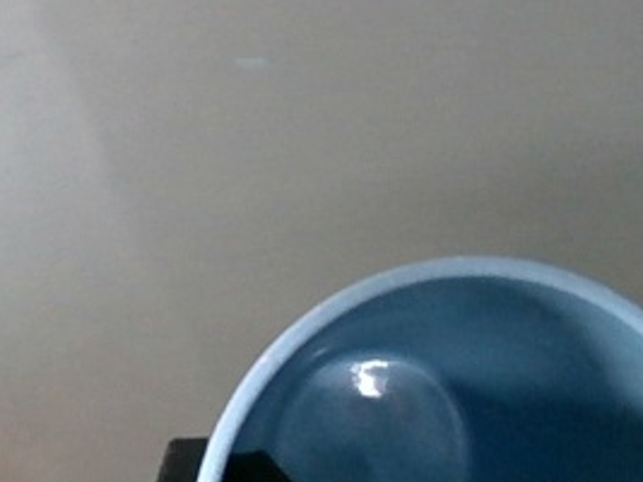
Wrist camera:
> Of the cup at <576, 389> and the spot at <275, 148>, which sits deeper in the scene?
The spot at <275, 148>, it's more distant.
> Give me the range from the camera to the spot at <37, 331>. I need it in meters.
I'd say 0.623 m.
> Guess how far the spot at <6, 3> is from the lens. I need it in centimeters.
I'd estimate 49.0 cm.
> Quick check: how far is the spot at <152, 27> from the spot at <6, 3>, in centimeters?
My estimate is 12.2 cm.
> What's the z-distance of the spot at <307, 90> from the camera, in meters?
That's 0.371 m.
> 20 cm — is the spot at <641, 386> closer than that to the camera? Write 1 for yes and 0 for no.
1
